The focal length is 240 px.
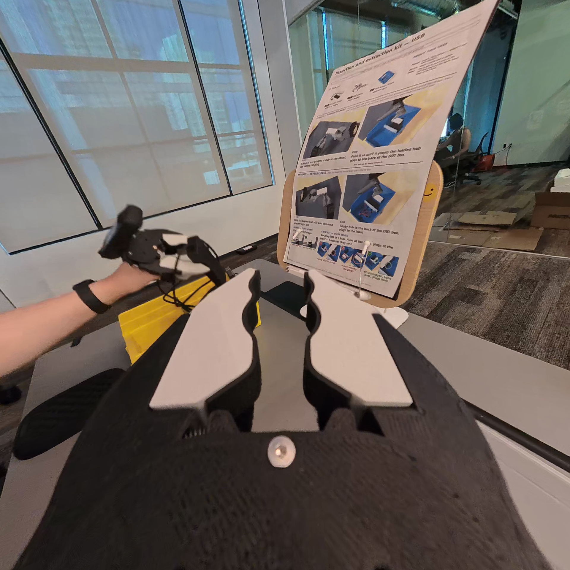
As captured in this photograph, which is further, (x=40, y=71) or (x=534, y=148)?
(x=534, y=148)

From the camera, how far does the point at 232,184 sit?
321.2cm

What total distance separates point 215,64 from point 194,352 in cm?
376.2

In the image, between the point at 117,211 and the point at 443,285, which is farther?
the point at 117,211

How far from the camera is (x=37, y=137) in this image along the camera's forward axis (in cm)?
204.7

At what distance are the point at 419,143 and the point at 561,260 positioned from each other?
8.260 feet

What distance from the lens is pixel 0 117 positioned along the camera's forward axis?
190.1 centimetres

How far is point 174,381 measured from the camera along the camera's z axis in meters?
0.069

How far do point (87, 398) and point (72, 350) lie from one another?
0.269m

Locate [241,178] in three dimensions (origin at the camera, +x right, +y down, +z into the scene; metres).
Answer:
(-0.591, -1.460, 3.271)

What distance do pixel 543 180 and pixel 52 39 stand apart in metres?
6.526

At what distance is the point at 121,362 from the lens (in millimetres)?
586

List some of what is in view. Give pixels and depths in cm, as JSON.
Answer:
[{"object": "hub", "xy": [200, 250], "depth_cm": 48.3}, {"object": "grey table", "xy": [462, 354], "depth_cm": 43.8}, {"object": "black wristband", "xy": [89, 296], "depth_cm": 44.9}, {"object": "wooden board", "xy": [426, 215], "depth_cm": 33.8}, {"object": "bin", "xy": [154, 317], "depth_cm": 63.0}]

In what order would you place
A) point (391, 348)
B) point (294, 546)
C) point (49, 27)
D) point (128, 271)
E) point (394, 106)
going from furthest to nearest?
point (49, 27) > point (128, 271) > point (394, 106) > point (391, 348) > point (294, 546)

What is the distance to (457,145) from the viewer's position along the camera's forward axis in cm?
444.8

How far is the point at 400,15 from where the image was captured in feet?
13.749

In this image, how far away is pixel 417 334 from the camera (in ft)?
1.639

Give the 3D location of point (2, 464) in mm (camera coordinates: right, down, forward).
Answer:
(-1417, 899, 1199)
